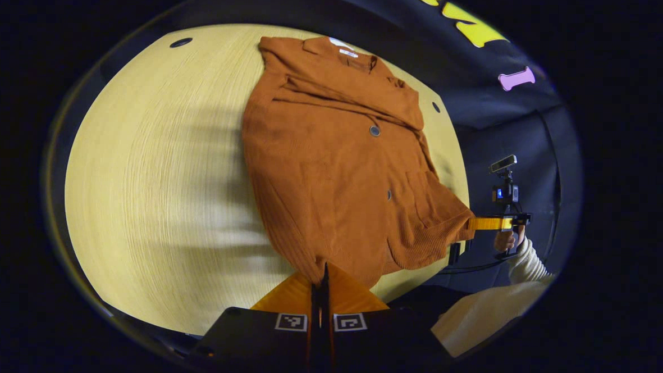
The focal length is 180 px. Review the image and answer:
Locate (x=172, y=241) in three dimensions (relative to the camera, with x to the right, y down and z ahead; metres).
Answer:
(-0.155, 0.059, 0.115)

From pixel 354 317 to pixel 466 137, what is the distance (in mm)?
969

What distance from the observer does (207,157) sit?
0.148 meters

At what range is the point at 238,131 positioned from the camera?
16.7 centimetres

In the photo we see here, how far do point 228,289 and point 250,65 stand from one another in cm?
32.0

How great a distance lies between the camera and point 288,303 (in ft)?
0.230

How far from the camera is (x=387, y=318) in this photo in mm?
51

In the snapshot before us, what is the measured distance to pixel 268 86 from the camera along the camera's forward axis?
18.1 centimetres

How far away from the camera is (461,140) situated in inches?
27.84

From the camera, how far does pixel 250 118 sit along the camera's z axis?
16.8cm

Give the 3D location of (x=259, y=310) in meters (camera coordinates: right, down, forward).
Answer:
(-0.031, 0.062, 0.056)

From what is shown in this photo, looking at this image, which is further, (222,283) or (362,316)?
(222,283)

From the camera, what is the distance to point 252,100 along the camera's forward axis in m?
0.171

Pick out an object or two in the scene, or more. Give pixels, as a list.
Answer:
- table (150, 172)

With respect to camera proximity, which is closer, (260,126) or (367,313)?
(367,313)

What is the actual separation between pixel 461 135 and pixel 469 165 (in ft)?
0.621

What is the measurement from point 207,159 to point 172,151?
0.146ft
